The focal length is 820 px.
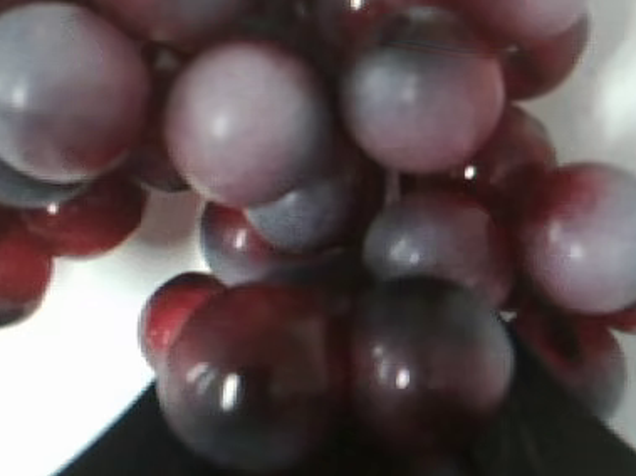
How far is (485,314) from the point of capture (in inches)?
3.30

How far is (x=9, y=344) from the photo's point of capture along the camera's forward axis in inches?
6.80

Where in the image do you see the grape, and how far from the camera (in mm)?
[255,111], 83 mm

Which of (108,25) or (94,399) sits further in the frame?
(94,399)

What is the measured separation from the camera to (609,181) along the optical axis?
9.1 centimetres

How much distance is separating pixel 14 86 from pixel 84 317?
90 millimetres

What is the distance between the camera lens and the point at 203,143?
3.33 inches

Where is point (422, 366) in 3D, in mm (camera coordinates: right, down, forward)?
(10, 12, 79)

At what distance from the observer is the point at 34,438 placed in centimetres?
18.0

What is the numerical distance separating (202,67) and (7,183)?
3.0 centimetres

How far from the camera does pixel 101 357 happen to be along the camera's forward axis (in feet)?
0.547

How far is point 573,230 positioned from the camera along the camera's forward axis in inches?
3.52

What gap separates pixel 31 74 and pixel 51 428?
11.5 centimetres

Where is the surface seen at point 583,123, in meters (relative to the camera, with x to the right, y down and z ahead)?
(0.039, -0.017, 0.120)

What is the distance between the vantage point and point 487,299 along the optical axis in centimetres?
9.5

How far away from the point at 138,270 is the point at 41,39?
79 mm

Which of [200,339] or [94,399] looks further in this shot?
[94,399]
